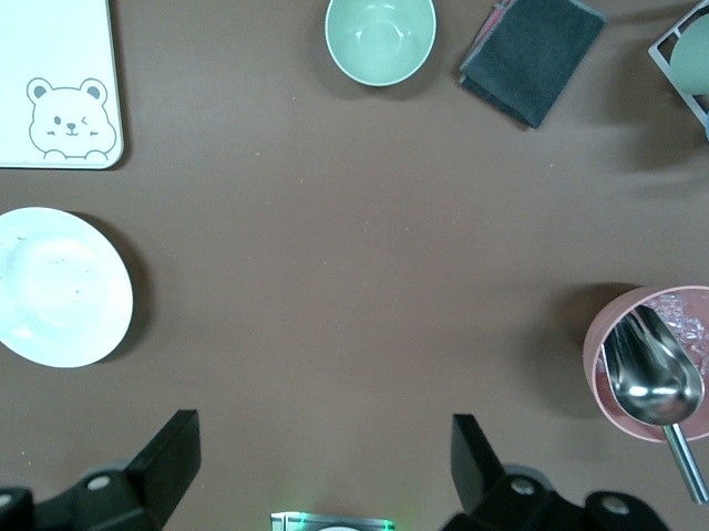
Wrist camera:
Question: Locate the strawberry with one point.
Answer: No strawberry visible.

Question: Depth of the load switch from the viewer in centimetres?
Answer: Not in the image.

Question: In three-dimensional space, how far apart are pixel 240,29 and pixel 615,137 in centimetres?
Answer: 47.7 centimetres.

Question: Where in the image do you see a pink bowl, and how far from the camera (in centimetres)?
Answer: 598,355, 53.0 centimetres

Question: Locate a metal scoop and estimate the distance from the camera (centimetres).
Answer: 654,377, 51.4 centimetres

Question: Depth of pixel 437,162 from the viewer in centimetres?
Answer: 54.1 centimetres.

